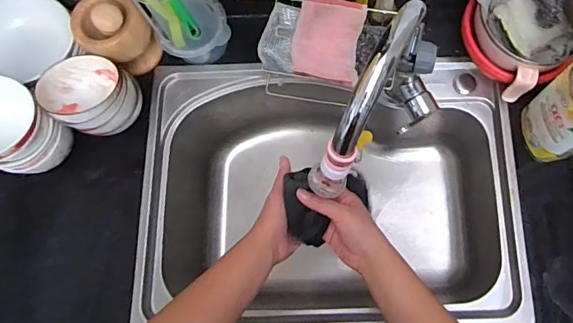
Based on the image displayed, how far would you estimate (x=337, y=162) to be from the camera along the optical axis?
0.43 metres

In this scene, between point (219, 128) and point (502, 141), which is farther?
point (219, 128)

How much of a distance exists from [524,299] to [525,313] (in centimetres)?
1.9

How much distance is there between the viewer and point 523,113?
0.65 m

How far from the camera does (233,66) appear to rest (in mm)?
786

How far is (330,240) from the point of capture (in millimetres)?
557

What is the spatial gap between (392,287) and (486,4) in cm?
41.9

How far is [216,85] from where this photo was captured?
779 mm

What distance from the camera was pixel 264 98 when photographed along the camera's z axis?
0.90 metres

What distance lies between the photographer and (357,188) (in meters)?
0.65

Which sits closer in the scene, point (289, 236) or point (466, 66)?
point (289, 236)

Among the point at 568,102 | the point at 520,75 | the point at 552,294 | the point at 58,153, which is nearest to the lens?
the point at 568,102

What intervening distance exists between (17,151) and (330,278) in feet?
1.79

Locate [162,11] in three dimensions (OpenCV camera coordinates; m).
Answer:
(-0.172, -0.211, 0.648)

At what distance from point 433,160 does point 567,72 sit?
35.4 centimetres

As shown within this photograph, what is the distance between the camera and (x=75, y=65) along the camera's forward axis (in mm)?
729

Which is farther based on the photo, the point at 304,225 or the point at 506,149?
the point at 506,149

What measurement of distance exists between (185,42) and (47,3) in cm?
23.8

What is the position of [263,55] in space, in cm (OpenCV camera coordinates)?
(-2.8, -13.8, 58.3)

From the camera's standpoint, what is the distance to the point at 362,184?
651 mm

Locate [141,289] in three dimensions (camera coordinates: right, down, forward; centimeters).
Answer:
(-20.6, 18.5, 69.8)

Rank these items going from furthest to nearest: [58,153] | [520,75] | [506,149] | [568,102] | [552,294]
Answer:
[552,294] > [58,153] > [506,149] > [520,75] > [568,102]

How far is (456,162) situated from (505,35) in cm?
29.5
